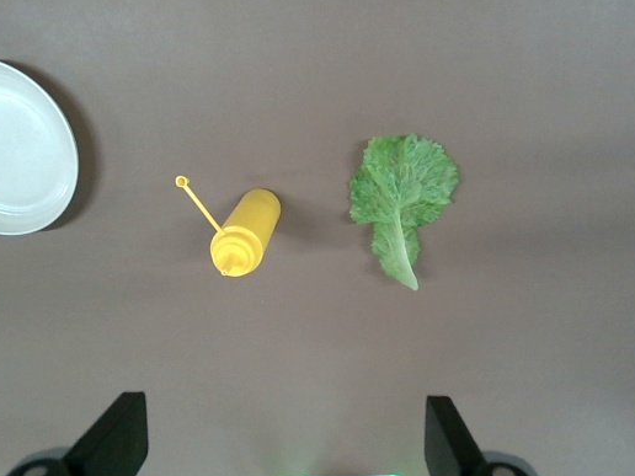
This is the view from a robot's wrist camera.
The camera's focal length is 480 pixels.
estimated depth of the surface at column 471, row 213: 55 cm.
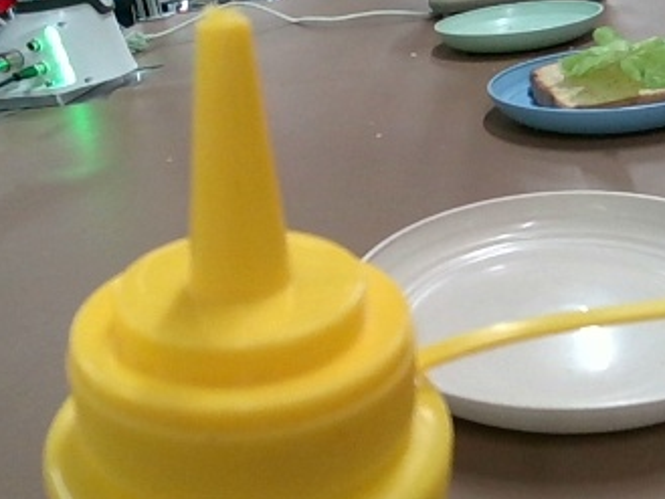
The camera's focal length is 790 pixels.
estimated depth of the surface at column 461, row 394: 29 cm.
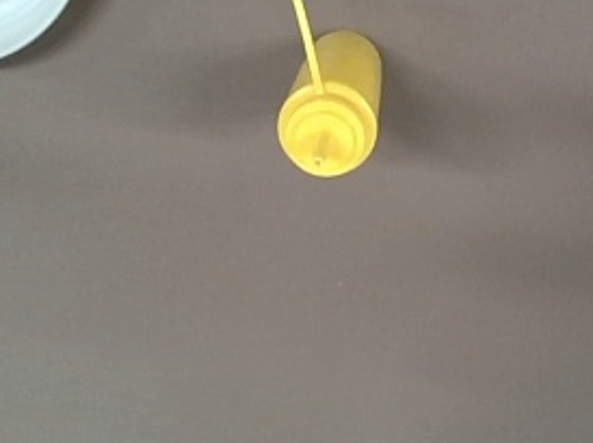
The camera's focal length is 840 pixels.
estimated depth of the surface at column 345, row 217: 57 cm.
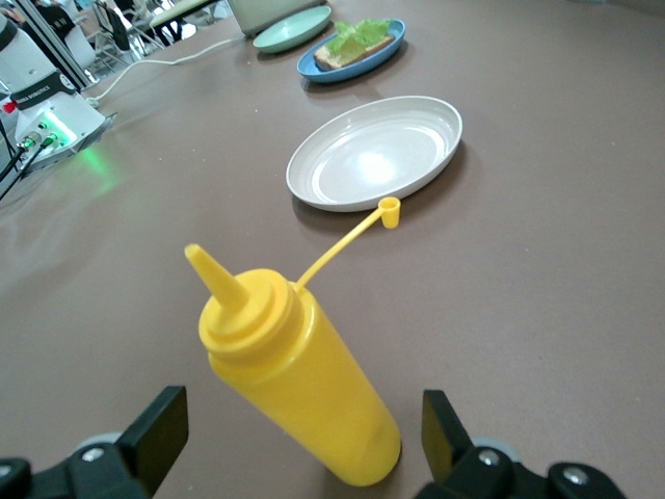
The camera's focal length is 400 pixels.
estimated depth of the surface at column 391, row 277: 33 cm.
